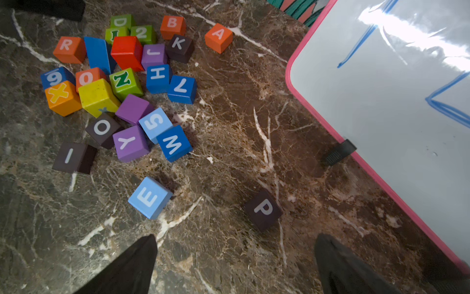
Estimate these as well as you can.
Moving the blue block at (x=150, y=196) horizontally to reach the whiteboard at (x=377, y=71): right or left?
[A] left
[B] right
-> B
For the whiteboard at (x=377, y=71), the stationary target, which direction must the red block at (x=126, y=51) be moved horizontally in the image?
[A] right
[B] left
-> A
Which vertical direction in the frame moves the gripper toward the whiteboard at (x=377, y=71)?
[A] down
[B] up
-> B
